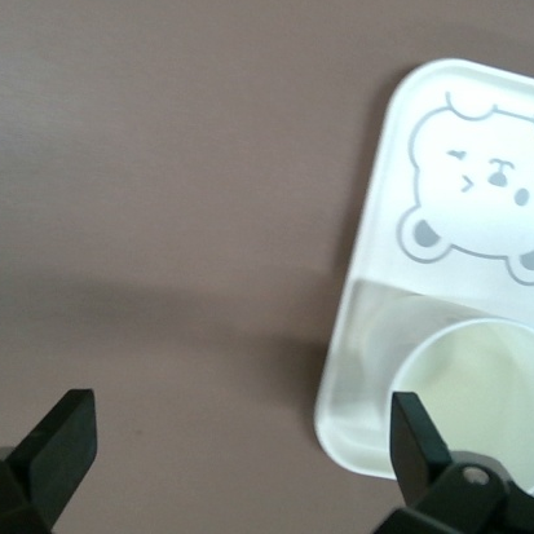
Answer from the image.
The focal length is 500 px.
Input: In the frame, are the gripper jaws left or right of the cup?
Output: left
Input: Which direction should the gripper move sideways to give the tray at (524, 203) a wide berth?
Output: left
Input: In the image, which vertical direction moves the gripper away from the tray at (524, 203)?
Output: down
